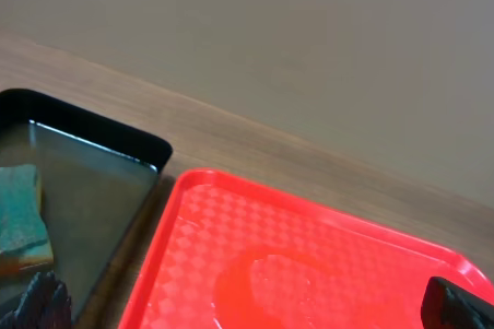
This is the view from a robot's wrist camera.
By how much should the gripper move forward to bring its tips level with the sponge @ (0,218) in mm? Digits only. 145
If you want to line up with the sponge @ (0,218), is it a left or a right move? left
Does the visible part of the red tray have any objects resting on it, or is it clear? The visible part of the red tray is clear of objects.
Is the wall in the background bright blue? No, it is greyish beige.
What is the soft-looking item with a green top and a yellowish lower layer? It looks like a sponge with a green scouring side.
